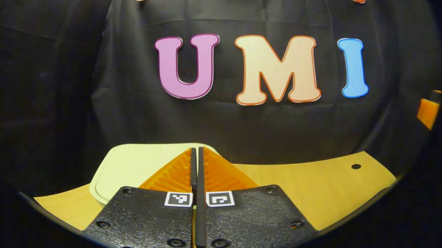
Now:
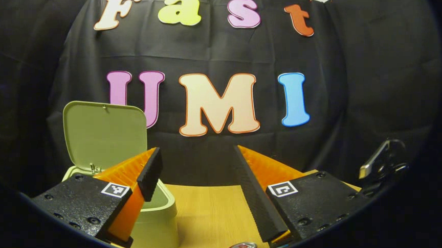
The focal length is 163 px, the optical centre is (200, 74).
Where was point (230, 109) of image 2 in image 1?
[291, 74]
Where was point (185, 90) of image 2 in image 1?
[243, 52]
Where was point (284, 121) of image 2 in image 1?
[344, 91]
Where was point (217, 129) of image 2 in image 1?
[277, 97]
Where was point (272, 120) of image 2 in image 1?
[333, 90]
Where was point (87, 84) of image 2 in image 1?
[133, 55]
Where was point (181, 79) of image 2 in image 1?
[238, 41]
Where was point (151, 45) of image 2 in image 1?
[200, 9]
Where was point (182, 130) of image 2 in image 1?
[240, 98]
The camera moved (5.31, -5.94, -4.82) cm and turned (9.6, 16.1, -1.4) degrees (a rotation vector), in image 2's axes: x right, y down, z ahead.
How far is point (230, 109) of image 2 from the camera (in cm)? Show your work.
In image 1: (291, 74)
Lens distortion: too large to triangulate
Depth by eye ≈ 68.5 cm
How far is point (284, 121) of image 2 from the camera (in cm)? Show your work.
In image 1: (344, 91)
Lens distortion: too large to triangulate
Depth by eye ≈ 64.8 cm
